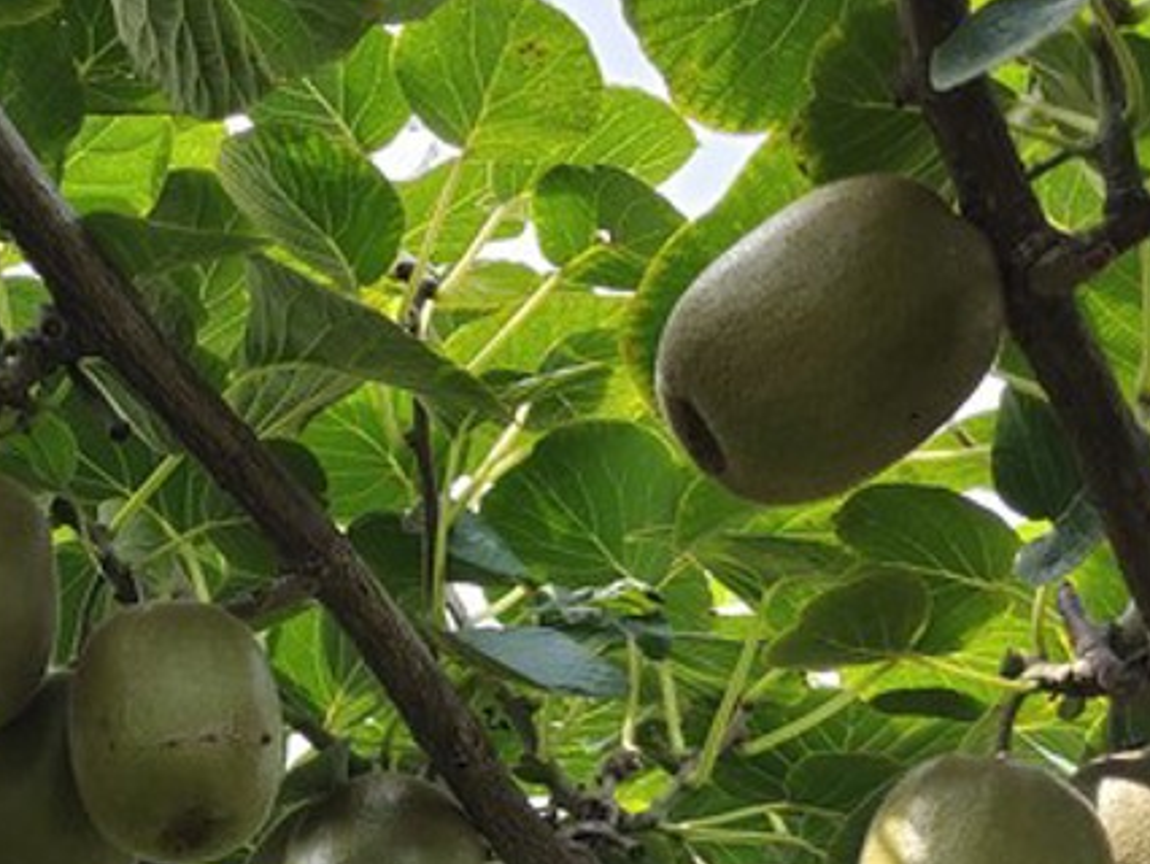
the green kiwifruit located at (x=830, y=341) width estimate (inches): 2.1
the green kiwifruit located at (x=830, y=341) range from camera (inches): 33.9
